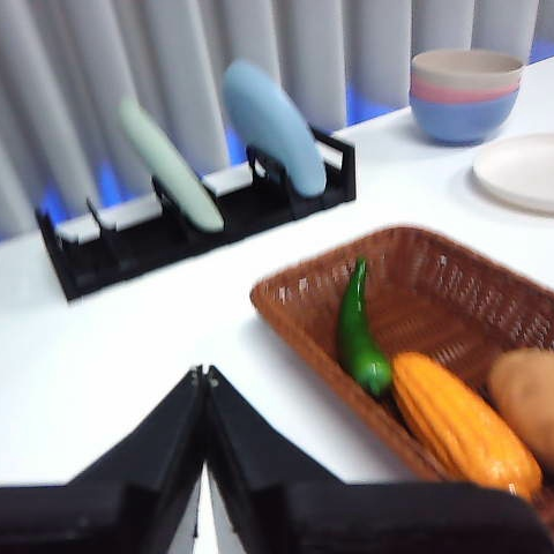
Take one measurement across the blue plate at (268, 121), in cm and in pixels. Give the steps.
Physical size ~ 18.0 cm
Opposite edges: (224, 76), (325, 177)
Size in the image = sqrt((325 - 224)**2 + (177 - 76)**2) = 143 px
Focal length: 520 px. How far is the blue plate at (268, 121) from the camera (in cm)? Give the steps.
Depth = focal length * physical size / size in the image = 520 * 18.0 / 143 = 65.5 cm
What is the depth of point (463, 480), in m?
0.32
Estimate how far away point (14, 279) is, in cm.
68.8
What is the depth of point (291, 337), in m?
0.42
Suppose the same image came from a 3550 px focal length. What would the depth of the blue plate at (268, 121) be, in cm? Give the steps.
Depth = focal length * physical size / size in the image = 3550 * 18.0 / 143 = 446.9 cm
